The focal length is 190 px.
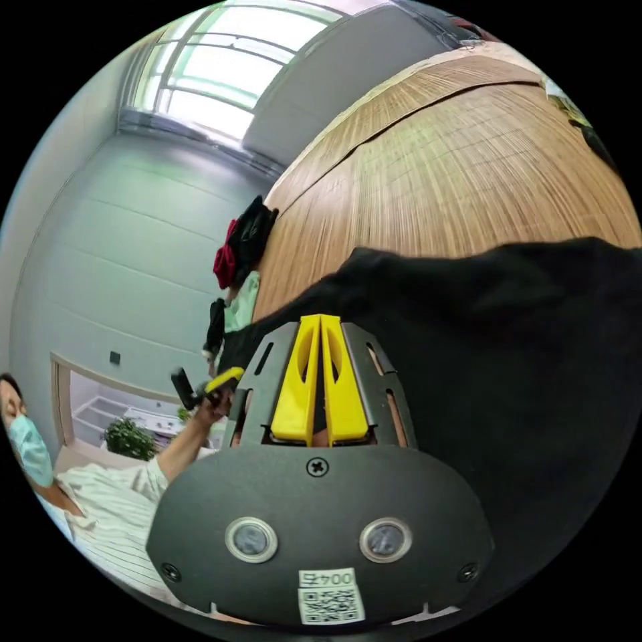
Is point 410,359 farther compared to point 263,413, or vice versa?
point 410,359

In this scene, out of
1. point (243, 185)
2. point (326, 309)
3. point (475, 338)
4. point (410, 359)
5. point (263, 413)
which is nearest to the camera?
point (263, 413)

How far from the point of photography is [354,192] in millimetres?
350

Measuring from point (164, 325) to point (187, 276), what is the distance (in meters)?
0.542

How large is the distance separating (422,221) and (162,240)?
7.327 feet

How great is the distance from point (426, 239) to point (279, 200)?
1105 mm

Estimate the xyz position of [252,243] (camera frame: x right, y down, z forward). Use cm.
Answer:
(-29.8, -36.7, 75.9)

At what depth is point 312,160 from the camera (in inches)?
30.26

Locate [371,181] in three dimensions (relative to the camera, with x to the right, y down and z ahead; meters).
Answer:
(0.110, -0.299, 0.314)

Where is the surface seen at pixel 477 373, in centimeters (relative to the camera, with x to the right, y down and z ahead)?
(11.4, 3.5, 10.3)

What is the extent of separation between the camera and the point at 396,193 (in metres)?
0.251

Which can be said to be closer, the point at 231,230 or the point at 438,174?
the point at 438,174

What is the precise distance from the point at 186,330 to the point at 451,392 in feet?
6.612

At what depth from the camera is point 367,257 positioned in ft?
0.675

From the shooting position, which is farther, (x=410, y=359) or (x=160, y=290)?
(x=160, y=290)

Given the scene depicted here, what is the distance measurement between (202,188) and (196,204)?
0.833 feet

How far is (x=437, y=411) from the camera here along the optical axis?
11.9 centimetres

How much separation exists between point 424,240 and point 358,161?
38.2cm

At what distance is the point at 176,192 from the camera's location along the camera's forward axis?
1429mm

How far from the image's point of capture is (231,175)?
6.071ft

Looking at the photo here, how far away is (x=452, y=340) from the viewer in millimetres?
125

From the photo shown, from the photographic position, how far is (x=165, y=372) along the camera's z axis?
1390 millimetres

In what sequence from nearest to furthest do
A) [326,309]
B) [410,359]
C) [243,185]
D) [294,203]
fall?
[410,359], [326,309], [294,203], [243,185]
